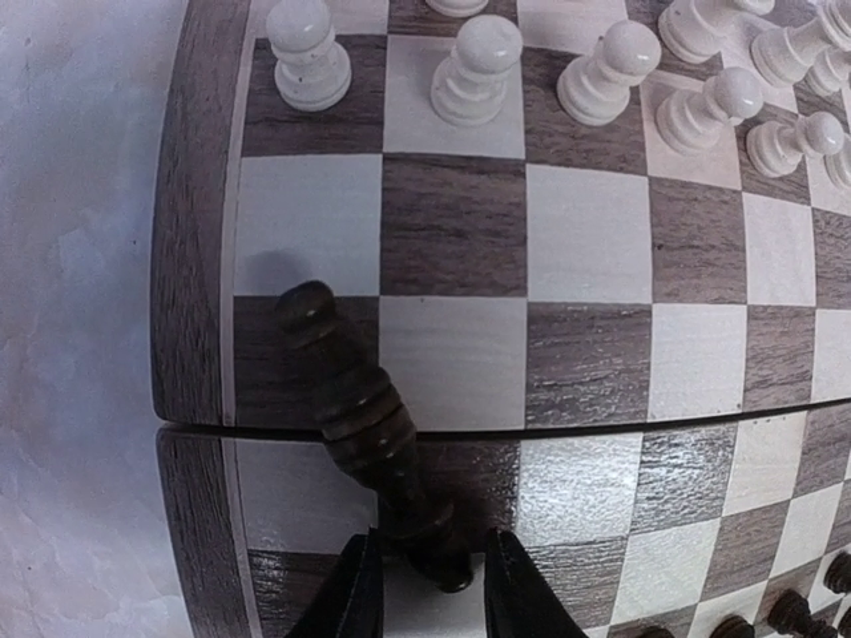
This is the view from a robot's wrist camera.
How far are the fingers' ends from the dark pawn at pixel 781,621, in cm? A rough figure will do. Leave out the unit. 13
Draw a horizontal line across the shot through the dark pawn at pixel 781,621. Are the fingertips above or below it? above
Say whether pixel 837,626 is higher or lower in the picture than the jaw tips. lower
